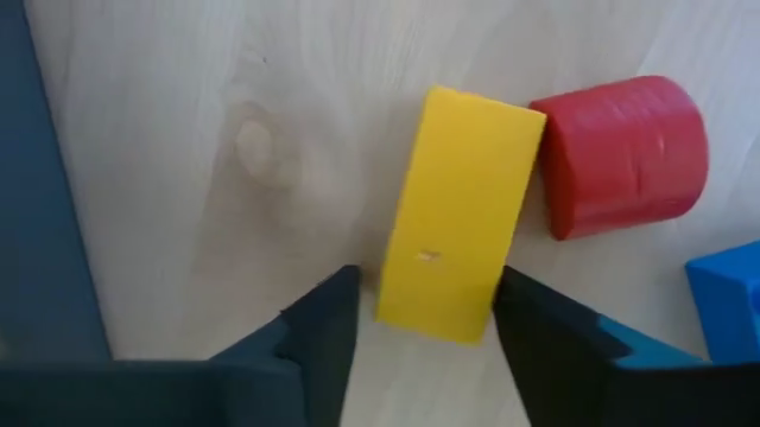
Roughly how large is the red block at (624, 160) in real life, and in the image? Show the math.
Real size ~ 3.6 cm
Edge pixels: (609, 84), (637, 224)
Size in pixels = sqrt((637 - 609)**2 + (224 - 84)**2) = 143 px
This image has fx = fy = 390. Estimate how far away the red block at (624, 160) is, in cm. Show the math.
Depth = focal length * real size / size in pixels = 390 * 3.6 / 143 = 9.8 cm
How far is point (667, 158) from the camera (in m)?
0.09
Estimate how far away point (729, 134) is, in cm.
11.3
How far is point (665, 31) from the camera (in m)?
0.11
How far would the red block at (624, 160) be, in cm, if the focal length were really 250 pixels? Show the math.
Depth = focal length * real size / size in pixels = 250 * 3.6 / 143 = 6.3 cm
